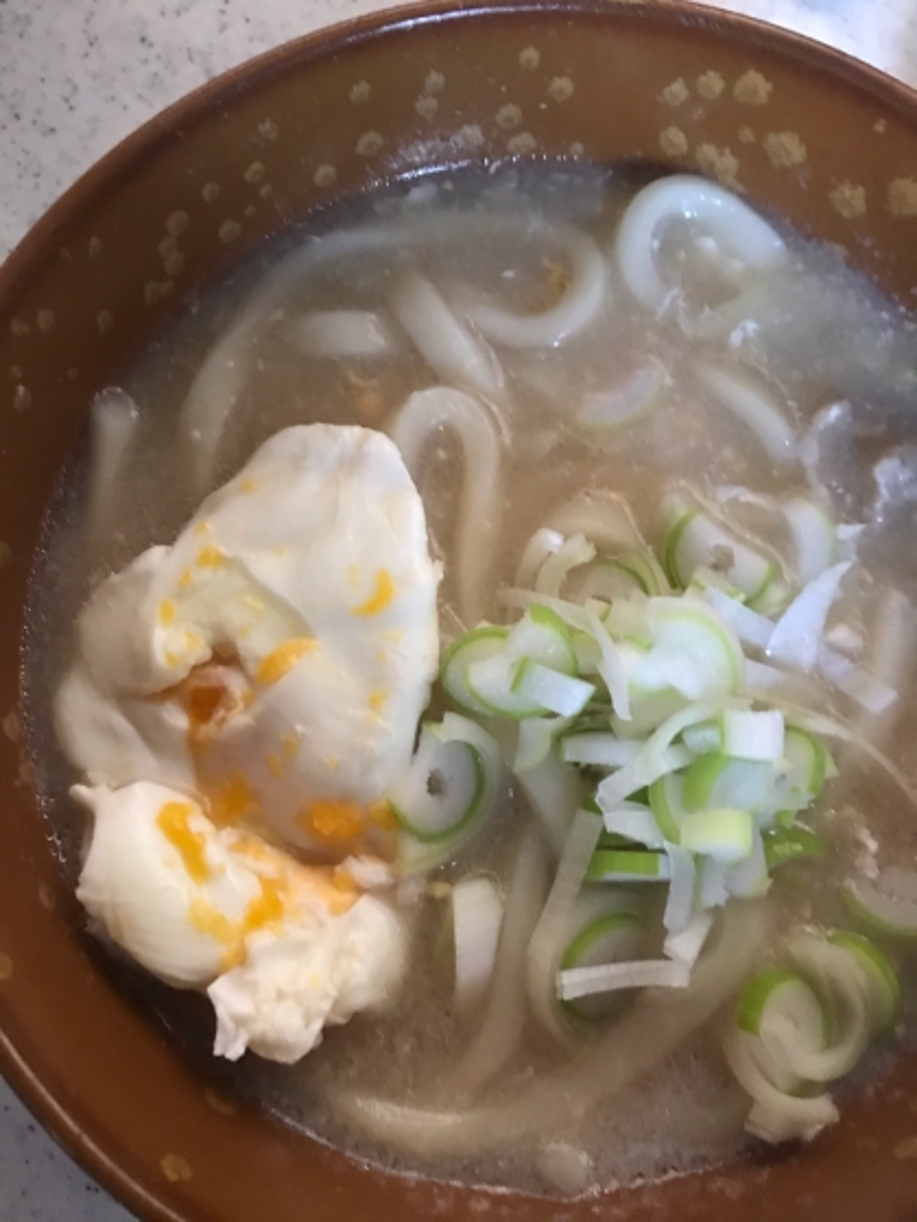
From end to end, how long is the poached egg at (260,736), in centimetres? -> 9.2 cm
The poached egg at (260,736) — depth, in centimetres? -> 25.8 cm
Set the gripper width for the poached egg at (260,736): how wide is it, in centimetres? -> 5.2 cm
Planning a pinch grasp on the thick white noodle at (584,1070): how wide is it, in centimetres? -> 0.7 cm
